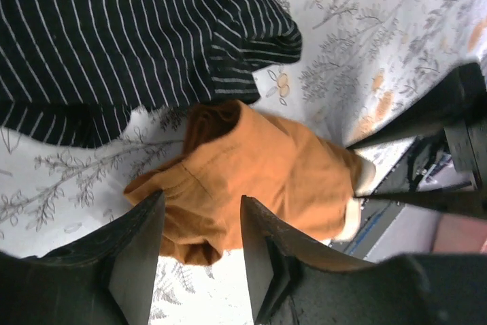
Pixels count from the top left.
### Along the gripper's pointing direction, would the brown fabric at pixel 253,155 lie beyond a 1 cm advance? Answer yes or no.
yes

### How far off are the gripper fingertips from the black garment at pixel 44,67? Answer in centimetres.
9.0 cm

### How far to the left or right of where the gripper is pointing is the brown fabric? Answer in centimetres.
right 2.8 cm

